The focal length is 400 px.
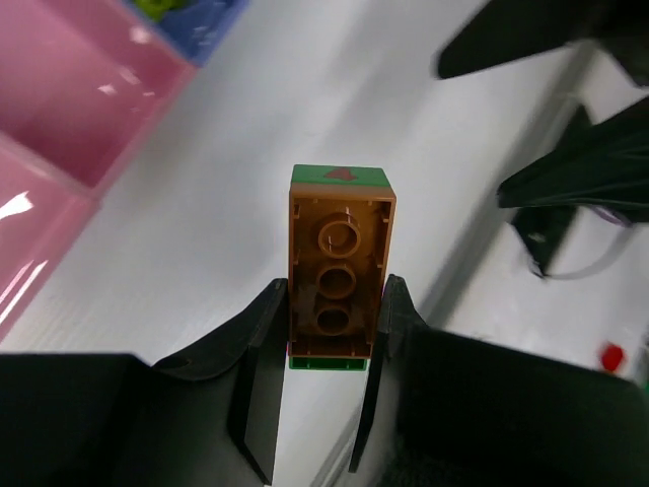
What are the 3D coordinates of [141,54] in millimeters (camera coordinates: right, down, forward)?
(-94, -99, 202)

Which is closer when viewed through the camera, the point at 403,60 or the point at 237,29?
the point at 237,29

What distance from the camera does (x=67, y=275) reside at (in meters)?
0.227

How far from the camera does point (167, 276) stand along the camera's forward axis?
0.846 ft

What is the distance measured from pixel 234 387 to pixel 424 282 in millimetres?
336

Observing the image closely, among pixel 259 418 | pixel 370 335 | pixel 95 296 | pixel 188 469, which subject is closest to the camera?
pixel 188 469

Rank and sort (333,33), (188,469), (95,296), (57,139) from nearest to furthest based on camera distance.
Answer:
(188,469) → (57,139) → (95,296) → (333,33)

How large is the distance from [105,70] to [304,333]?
0.191 m

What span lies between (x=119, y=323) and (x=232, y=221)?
0.315 ft

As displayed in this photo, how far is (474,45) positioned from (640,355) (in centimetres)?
81.0

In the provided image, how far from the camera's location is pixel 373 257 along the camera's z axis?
13.1 centimetres

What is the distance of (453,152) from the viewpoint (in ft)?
1.276

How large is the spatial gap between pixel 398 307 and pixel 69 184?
0.474ft

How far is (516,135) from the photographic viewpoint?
442 millimetres

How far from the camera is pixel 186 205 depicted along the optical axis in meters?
0.258

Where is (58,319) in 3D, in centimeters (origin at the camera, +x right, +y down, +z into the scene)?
(-15.4, 4.1, 22.8)

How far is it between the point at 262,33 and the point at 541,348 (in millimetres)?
504

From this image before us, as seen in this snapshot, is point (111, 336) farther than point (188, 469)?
Yes

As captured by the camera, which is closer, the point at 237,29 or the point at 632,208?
the point at 632,208

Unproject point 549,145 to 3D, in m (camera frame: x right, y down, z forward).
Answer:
(0.270, -0.122, 0.475)

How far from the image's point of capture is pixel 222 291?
0.916 feet

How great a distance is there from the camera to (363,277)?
5.28 inches

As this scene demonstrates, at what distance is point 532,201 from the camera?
0.141 meters
